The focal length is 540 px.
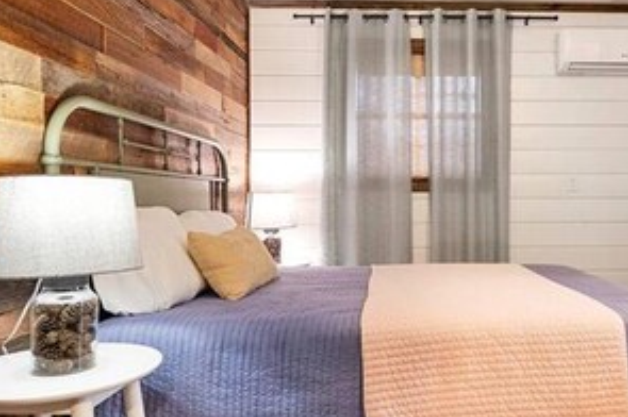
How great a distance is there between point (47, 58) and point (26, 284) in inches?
27.6

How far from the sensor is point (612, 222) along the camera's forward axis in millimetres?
3576

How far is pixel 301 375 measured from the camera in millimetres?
1684

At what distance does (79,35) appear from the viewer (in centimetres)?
205

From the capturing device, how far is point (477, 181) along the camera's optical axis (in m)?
3.63

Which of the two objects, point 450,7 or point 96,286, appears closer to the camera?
point 96,286

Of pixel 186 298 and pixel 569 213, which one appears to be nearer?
pixel 186 298

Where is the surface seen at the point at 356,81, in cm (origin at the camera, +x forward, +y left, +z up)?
(374, -33, 88)

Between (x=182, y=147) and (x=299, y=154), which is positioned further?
(x=299, y=154)

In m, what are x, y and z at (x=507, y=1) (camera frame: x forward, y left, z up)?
(3.62, -1.40, 1.49)

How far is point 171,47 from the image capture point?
2.79 metres

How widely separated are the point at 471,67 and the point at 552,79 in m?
0.62

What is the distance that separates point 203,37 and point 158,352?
207 centimetres

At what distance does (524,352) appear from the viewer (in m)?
1.55

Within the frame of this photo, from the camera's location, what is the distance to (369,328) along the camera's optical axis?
1661mm

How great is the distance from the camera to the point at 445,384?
1.59 metres

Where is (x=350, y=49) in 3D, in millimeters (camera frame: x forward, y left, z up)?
(3737, -287, 1100)

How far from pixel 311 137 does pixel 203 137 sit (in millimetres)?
976

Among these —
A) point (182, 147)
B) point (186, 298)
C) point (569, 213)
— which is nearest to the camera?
point (186, 298)

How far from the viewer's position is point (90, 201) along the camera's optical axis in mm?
1360

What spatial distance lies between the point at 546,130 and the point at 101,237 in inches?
126

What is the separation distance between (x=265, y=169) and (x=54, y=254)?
2649 millimetres

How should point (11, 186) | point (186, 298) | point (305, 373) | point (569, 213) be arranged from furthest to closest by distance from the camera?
point (569, 213) → point (186, 298) → point (305, 373) → point (11, 186)
